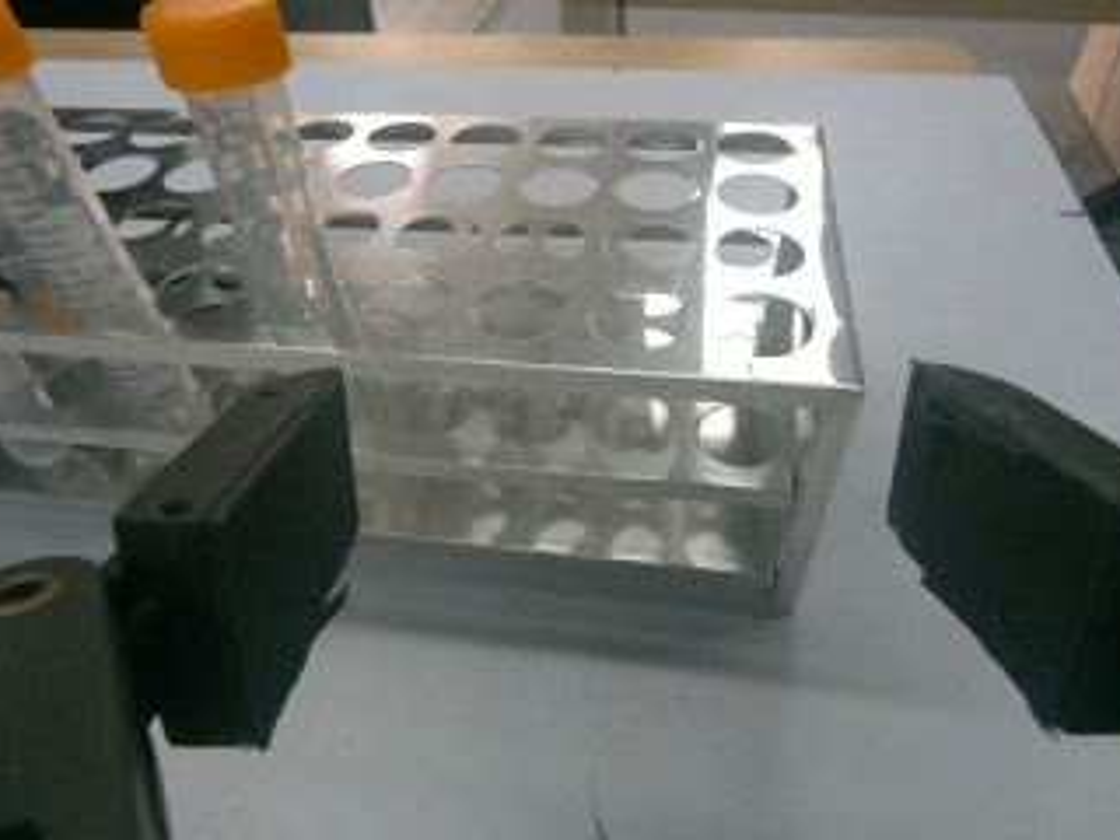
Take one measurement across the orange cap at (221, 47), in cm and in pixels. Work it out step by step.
True size ≈ 2.0 cm
Edges: (152, 47), (288, 47)
Apparent size = 288 − 152 = 136 px
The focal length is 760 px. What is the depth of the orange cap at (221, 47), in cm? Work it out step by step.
Distance from the camera = focal length × true size / apparent size = 760 × 2.0 / 136 = 11.2 cm
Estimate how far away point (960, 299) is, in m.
0.26
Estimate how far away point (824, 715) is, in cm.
16.5
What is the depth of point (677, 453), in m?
0.15
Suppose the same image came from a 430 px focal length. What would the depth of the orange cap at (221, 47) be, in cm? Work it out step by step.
Distance from the camera = focal length × true size / apparent size = 430 × 2.0 / 136 = 6.3 cm
